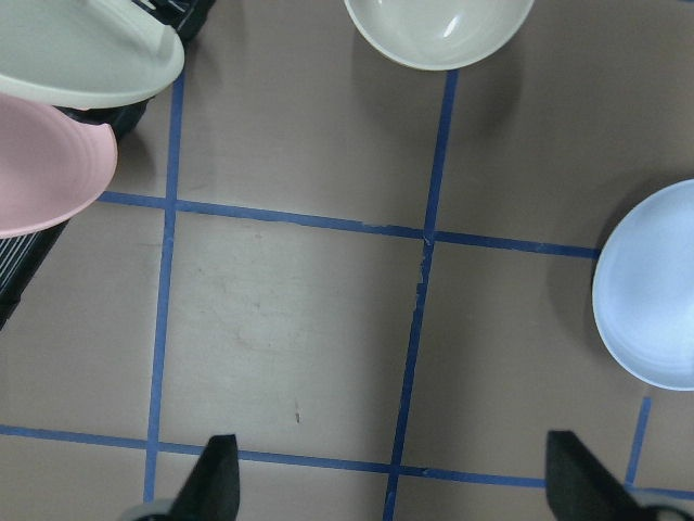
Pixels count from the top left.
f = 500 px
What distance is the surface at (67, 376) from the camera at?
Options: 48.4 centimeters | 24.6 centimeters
48.4 centimeters
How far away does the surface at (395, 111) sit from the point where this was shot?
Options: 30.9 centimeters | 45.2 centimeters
45.2 centimeters
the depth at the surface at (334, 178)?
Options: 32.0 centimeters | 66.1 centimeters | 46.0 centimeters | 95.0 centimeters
46.0 centimeters
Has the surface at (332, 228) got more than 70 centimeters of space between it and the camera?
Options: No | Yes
No
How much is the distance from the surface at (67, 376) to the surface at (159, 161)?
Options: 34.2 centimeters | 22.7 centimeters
22.7 centimeters
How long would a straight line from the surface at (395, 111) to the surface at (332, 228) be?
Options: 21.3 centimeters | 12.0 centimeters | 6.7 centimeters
12.0 centimeters
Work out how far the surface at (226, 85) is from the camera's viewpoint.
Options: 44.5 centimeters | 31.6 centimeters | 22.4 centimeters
44.5 centimeters
